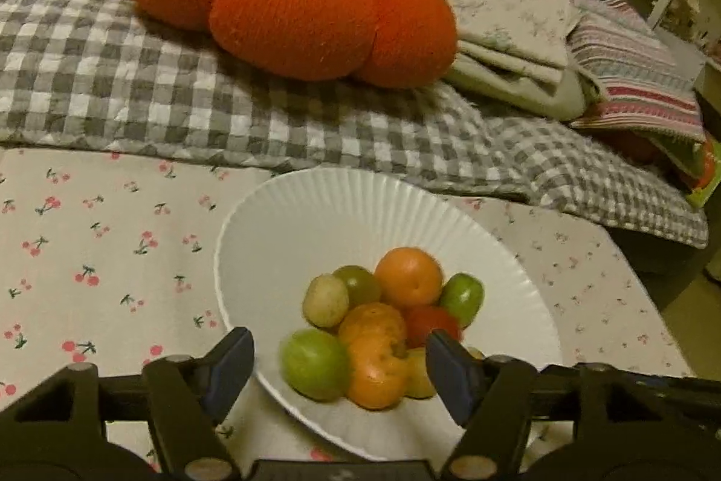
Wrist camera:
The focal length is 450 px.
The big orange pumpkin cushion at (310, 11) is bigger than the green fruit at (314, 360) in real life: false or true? True
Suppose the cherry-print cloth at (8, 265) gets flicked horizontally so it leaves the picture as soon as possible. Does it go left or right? Left
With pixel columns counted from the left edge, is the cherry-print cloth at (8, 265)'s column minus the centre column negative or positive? Negative
